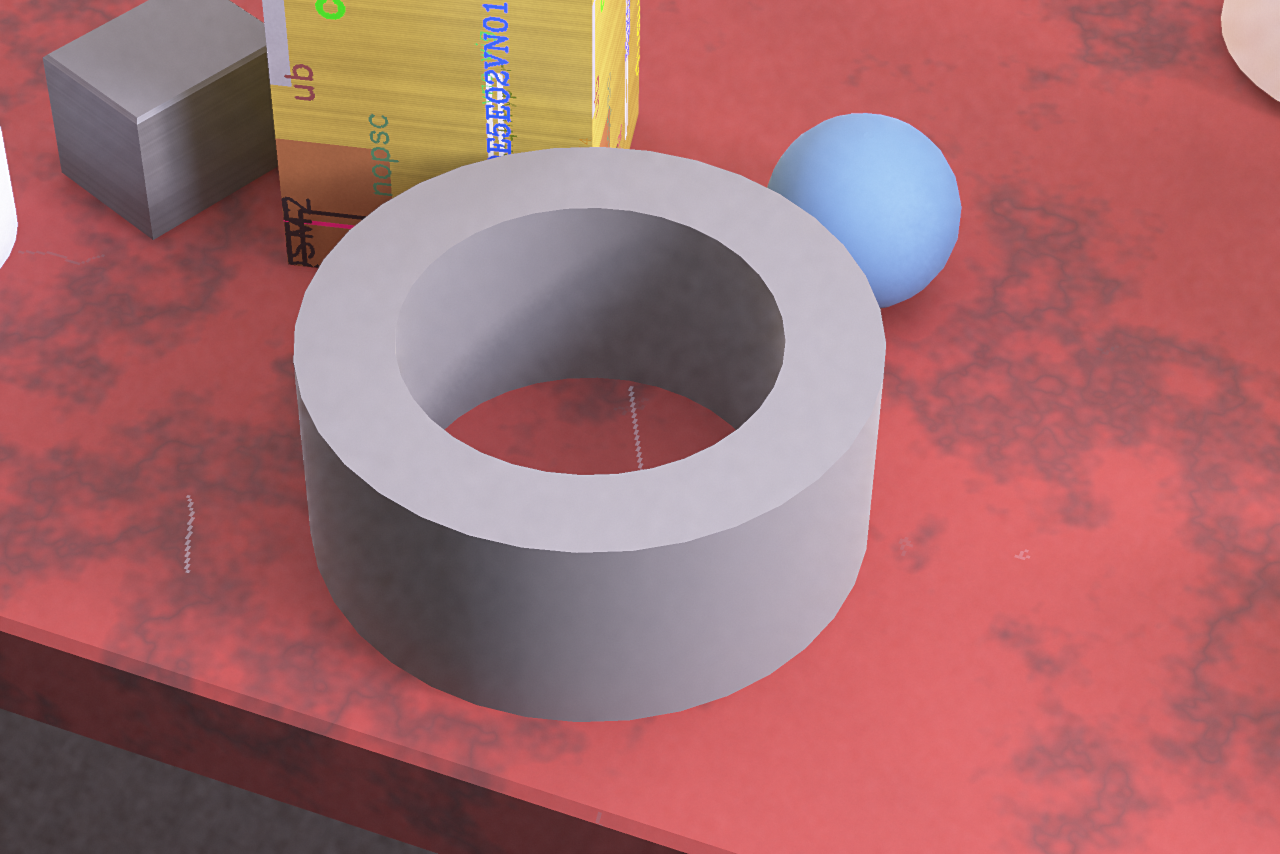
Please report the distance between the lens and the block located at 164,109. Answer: The block located at 164,109 has a depth from the camera of 634 millimeters.
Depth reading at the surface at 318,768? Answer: The surface at 318,768 sits 565 millimeters from the camera.
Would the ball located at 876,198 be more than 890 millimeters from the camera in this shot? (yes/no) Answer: no
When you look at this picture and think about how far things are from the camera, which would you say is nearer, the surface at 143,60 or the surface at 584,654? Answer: Out of the surface at 143,60 and the surface at 584,654, closest to the camera is the surface at 584,654.
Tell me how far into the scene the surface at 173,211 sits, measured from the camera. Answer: The picture puts the surface at 173,211 at a depth of 653 millimeters.
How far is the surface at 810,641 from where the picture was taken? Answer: By my estimate, the surface at 810,641 is 572 millimeters from the camera.
